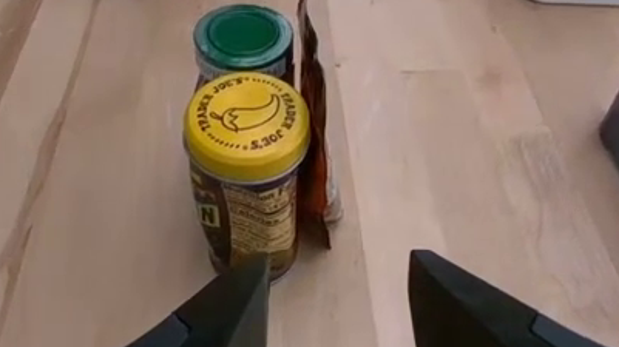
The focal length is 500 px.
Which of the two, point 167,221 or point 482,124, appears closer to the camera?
point 167,221

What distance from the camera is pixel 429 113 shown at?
348 millimetres

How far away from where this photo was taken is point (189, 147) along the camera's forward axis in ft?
0.620

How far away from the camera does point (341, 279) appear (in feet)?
0.878

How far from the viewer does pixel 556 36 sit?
0.410 metres

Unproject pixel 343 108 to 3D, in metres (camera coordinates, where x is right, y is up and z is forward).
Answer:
(0.023, 0.044, 0.347)

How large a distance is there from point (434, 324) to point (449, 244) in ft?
0.668

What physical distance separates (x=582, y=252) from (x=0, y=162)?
0.350 metres

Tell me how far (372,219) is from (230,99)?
13.3cm

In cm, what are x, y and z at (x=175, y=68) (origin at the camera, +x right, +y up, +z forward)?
(-9.8, 7.6, 36.0)

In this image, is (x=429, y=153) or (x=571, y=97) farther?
(x=571, y=97)

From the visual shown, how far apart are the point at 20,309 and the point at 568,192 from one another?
0.320 m

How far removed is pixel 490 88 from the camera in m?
0.368

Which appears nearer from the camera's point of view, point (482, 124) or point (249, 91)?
point (249, 91)

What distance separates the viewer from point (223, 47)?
8.52 inches

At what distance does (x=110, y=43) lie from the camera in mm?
371

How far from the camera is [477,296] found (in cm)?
8.1

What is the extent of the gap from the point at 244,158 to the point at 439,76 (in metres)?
0.236

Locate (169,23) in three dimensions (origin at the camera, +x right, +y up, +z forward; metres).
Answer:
(-0.111, 0.117, 0.390)

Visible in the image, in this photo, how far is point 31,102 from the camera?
1.084 ft

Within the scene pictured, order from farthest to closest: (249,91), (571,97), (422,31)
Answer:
(422,31) > (571,97) > (249,91)

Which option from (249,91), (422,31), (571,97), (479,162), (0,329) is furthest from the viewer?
(422,31)

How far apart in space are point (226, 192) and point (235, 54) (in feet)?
0.200
